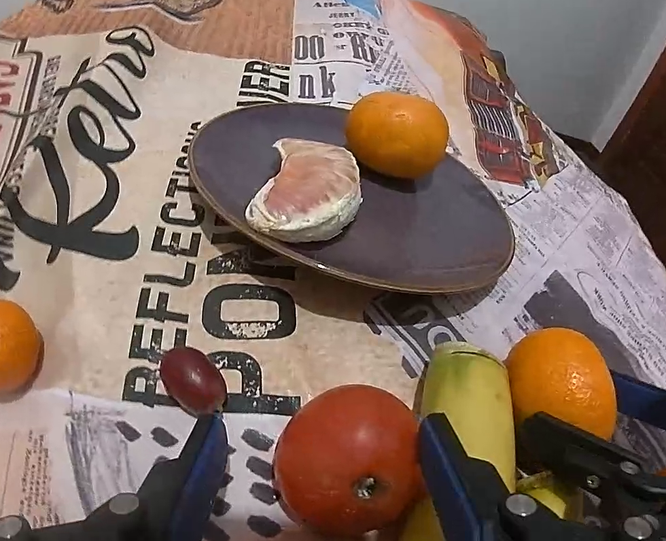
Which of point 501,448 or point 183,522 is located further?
point 501,448

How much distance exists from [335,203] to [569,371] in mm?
124

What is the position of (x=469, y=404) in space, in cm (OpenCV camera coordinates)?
(4.9, 4.7, 13.8)

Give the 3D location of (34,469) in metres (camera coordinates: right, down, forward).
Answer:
(-0.106, 0.067, 0.107)

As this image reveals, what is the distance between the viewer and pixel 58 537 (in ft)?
0.18

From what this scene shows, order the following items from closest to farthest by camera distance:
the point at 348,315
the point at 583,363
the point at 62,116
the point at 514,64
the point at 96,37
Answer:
the point at 583,363
the point at 348,315
the point at 62,116
the point at 96,37
the point at 514,64

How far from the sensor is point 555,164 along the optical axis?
0.36 meters

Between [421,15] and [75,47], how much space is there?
16.36 inches

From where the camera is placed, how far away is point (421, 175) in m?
0.26

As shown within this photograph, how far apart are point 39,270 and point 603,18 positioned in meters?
2.06

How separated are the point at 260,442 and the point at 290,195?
103 mm

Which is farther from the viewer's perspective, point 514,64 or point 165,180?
point 514,64

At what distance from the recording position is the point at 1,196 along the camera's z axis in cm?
17.0

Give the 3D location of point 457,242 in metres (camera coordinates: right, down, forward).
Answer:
(0.071, -0.017, 0.234)

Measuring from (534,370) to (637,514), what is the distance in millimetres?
77

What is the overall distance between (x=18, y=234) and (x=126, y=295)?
0.08m

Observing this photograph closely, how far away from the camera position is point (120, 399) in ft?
0.44

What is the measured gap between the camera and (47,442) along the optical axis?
4.50 inches

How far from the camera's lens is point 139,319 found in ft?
0.52

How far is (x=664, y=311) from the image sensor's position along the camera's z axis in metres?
0.27

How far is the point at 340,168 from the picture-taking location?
0.692ft

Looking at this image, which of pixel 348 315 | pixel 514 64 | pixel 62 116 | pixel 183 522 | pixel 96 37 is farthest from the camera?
pixel 514 64
